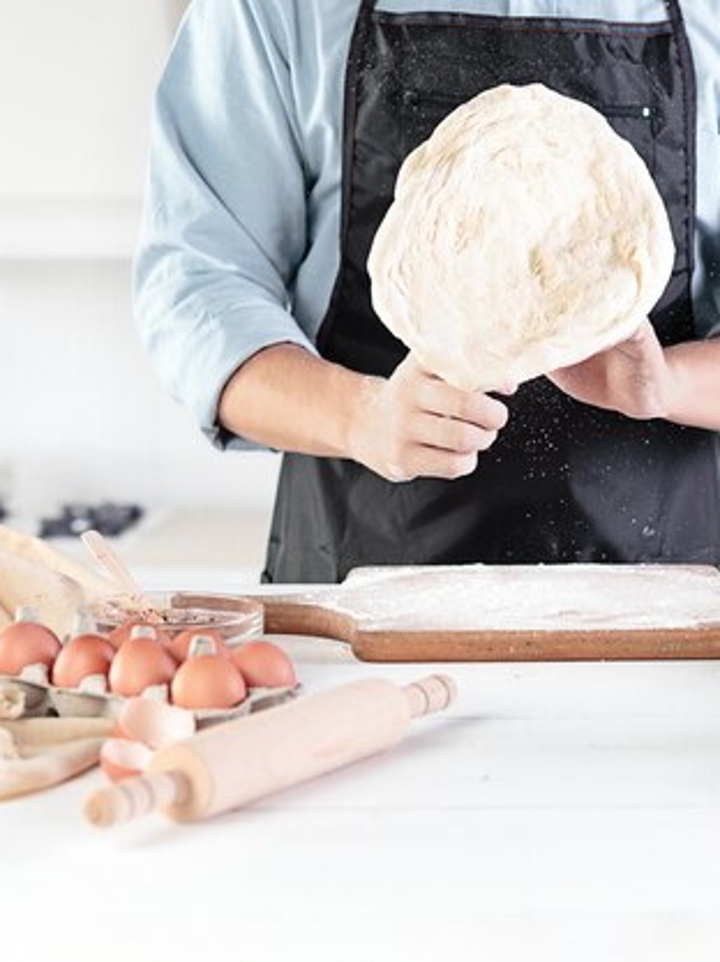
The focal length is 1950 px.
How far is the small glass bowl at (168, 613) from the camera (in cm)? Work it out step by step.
Edges: (78, 609), (265, 620)
True span: about 16.2 cm
Span in the image = sqrt((265 - 78)^2 + (620 - 609)^2) = 187 px
Distance = focal length * true span / span in the image = 1950 * 16.2 / 187 = 168.9 cm
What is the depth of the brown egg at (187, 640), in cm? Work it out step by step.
Edges: (167, 650), (223, 637)
True span: about 4.5 cm
Span in the image = sqrt((223 - 167)^2 + (650 - 637)^2) = 57 px
Distance = focal length * true span / span in the image = 1950 * 4.5 / 57 = 153.9 cm
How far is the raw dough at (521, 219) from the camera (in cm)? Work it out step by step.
Edges: (368, 252), (675, 252)
True span: about 26.6 cm
Span in the image = 675 - 368 = 307 px
Distance = focal length * true span / span in the image = 1950 * 26.6 / 307 = 169.0 cm
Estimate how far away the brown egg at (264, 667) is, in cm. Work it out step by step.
Edges: (234, 663), (293, 664)
True span: about 4.6 cm
Span in the image = sqrt((293 - 234)^2 + (664 - 663)^2) = 59 px
Distance = focal length * true span / span in the image = 1950 * 4.6 / 59 = 152.0 cm
